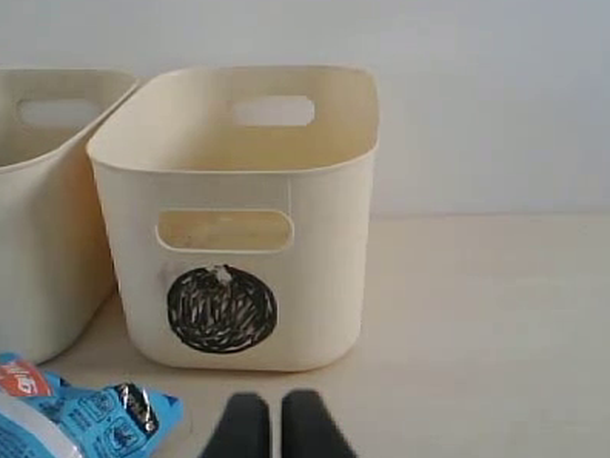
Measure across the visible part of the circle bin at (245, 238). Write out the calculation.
Physical size ≈ 15.6 cm
Edges: (105, 218), (367, 218)
Size in the image = 367 - 105 = 262 px
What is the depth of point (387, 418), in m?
0.45
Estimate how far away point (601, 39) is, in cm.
61.2
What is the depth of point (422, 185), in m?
0.68
